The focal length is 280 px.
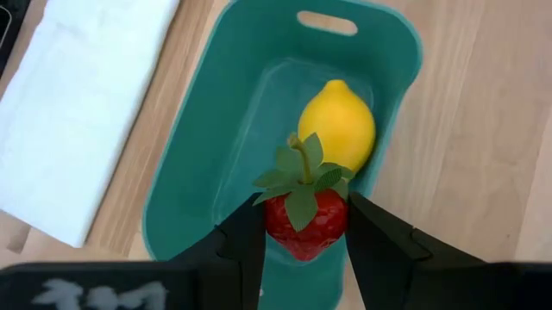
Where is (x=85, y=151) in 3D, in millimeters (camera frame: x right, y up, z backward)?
(-151, 4, -216)

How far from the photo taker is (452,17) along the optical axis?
178 millimetres

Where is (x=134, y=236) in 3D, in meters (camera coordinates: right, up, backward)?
(-0.106, -0.059, -0.204)

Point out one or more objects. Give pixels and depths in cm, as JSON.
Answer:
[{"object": "red toy strawberry", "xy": [304, 223], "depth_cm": 8.8}]

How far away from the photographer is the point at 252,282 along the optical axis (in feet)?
0.242

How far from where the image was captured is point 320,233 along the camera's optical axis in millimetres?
90

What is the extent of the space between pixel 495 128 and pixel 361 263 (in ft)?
0.468

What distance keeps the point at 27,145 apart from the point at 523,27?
1.219 feet

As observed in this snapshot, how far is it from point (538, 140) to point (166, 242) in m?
0.219

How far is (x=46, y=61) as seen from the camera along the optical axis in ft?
0.767

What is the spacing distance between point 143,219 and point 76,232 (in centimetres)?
11.4

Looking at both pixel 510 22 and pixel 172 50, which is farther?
pixel 172 50

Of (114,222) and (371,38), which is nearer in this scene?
(371,38)

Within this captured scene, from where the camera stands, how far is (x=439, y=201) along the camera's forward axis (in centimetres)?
16.7

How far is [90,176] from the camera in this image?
8.35 inches

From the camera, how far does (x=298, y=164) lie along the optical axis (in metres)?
0.099

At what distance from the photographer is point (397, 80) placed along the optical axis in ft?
0.476
